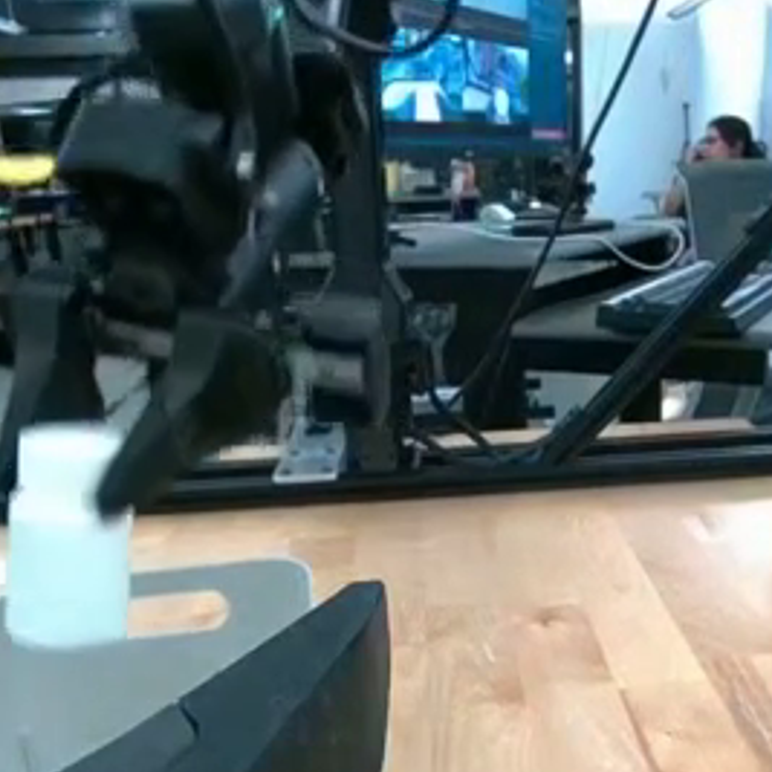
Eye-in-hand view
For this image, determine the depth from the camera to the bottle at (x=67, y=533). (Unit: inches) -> 12.0in
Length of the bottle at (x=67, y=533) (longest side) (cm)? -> 7.5cm
